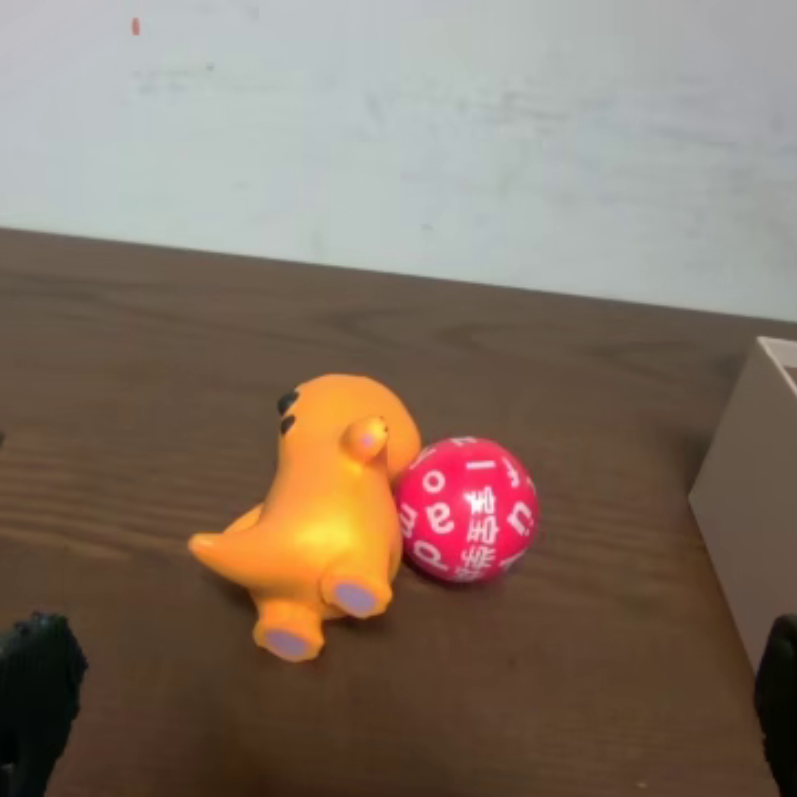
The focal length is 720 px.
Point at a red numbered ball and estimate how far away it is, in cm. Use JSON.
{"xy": [468, 497], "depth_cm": 29.2}
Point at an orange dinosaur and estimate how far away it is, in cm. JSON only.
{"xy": [308, 550], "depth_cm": 25.3}
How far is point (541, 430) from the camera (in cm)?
44.0
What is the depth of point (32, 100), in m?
0.543
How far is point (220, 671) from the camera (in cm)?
27.4
